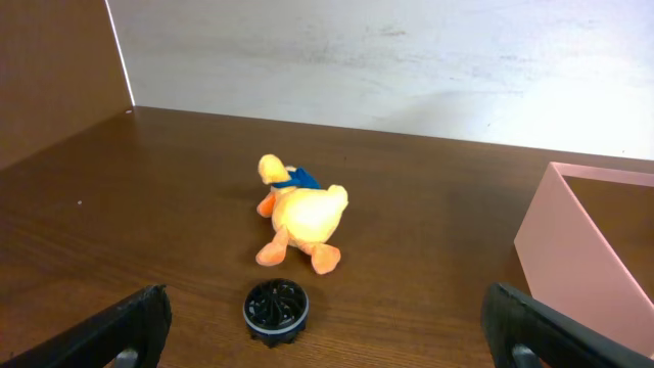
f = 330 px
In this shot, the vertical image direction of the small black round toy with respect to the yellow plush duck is down.
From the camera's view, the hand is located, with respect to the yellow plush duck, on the right.
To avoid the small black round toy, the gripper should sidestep right.
